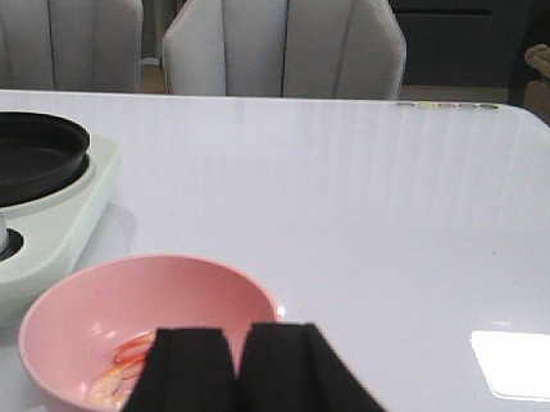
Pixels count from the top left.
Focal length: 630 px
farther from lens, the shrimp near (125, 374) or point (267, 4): point (267, 4)
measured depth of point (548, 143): 771 millimeters
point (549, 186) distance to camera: 662 millimeters
